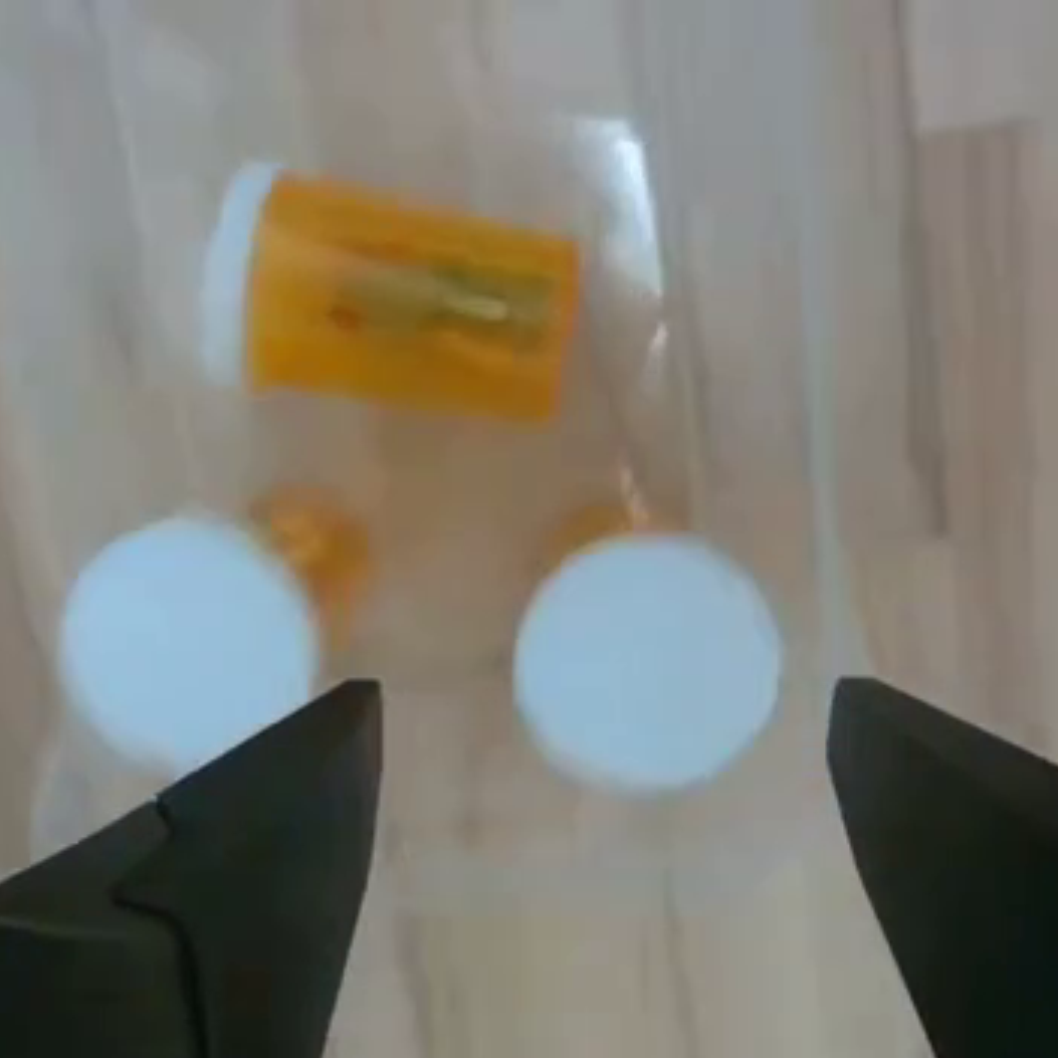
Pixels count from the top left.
Prompt: Would you mind estimating how wide the white cap located at (649, 634) is?
Response: ~4 cm.

